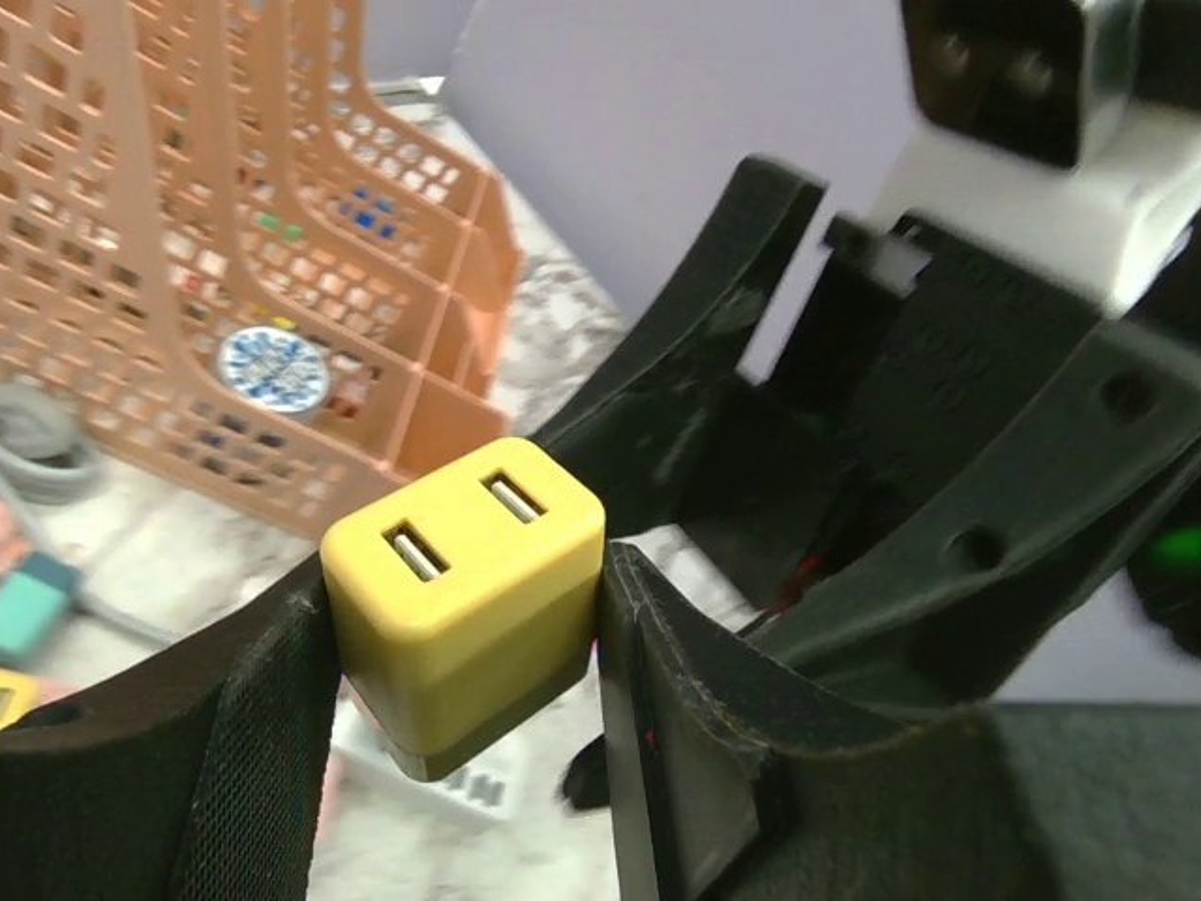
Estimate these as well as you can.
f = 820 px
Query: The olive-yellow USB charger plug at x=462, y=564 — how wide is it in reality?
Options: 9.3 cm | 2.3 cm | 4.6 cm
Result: 4.6 cm
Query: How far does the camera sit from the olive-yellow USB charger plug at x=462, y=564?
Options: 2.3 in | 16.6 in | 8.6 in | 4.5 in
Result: 4.5 in
